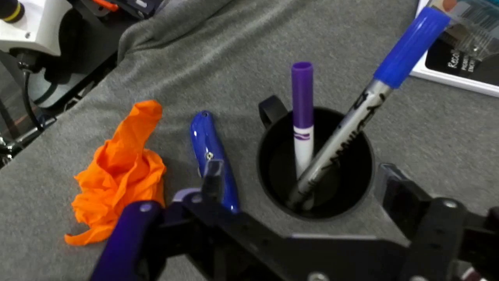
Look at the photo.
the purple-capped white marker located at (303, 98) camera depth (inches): 7.6
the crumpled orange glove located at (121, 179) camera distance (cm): 29.2
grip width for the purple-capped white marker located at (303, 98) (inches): 0.6
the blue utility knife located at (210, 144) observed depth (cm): 33.1
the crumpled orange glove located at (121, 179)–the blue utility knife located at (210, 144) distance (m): 0.101
